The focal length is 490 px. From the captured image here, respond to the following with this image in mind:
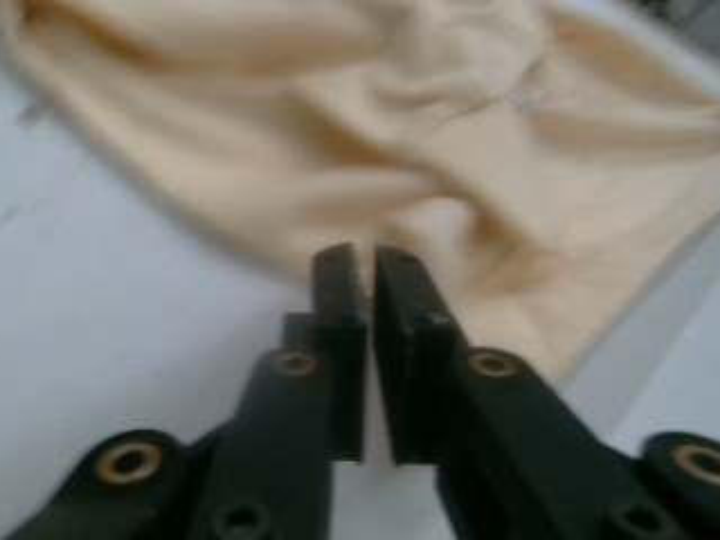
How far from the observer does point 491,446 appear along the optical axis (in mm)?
65

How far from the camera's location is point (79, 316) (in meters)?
0.123

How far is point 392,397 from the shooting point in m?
0.089

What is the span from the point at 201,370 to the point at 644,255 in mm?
201

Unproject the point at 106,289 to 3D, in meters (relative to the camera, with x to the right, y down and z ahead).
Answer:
(-0.070, 0.005, 0.130)

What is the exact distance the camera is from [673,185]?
27.8cm

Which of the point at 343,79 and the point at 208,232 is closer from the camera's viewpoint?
the point at 208,232

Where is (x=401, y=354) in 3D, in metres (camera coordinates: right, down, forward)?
(0.007, 0.014, 0.085)

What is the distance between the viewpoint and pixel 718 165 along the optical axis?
30.7 cm

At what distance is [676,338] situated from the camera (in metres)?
0.207

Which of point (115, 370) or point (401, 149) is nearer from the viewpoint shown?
point (115, 370)

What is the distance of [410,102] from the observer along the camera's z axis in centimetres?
21.5

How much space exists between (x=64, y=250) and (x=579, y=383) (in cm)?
16.9

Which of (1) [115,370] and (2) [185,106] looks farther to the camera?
(2) [185,106]

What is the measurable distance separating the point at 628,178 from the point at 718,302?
0.240ft

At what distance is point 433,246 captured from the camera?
0.176 m

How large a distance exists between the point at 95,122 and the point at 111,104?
0.037ft

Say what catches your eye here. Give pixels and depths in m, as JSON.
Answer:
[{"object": "blurred cloth", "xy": [401, 136], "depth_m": 0.200}]
